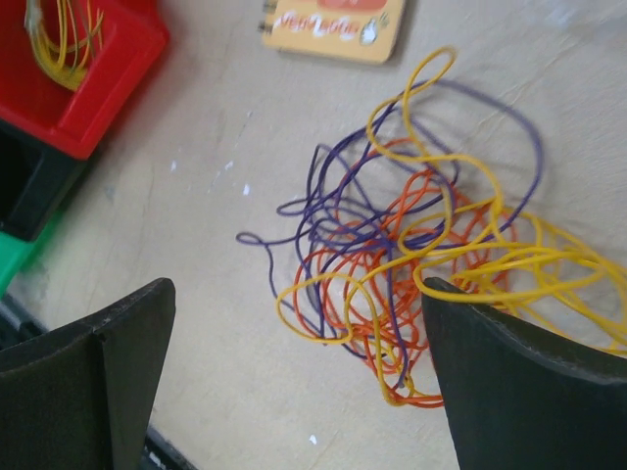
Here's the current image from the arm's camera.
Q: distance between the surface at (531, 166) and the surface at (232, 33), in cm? approx 19.3 cm
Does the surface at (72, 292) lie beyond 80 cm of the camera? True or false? false
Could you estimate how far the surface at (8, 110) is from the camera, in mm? Around 287 mm.
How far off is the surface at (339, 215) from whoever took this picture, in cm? The depth is 24.1 cm.
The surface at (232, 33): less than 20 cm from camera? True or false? false
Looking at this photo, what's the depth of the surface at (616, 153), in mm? 172 mm.
